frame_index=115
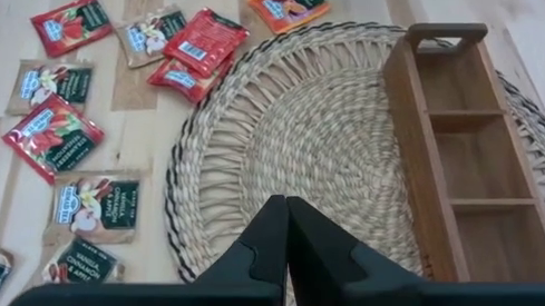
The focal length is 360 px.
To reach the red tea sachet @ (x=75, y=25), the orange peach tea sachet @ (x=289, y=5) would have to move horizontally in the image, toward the left.
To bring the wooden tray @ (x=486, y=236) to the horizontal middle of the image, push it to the left.
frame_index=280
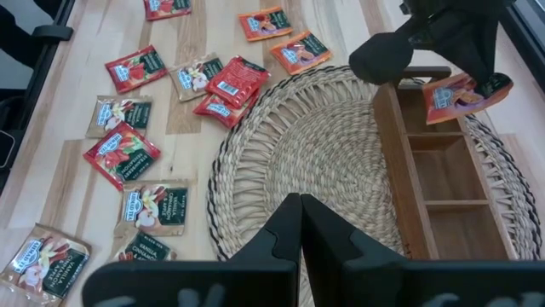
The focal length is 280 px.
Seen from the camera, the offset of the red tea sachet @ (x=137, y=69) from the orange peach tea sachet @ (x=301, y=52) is 24 centimetres left, 3 centimetres down and 2 centimetres back.
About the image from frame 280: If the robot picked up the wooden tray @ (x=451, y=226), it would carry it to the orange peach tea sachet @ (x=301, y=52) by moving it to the left in the frame.
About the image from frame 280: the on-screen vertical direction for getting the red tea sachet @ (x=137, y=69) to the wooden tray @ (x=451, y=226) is down
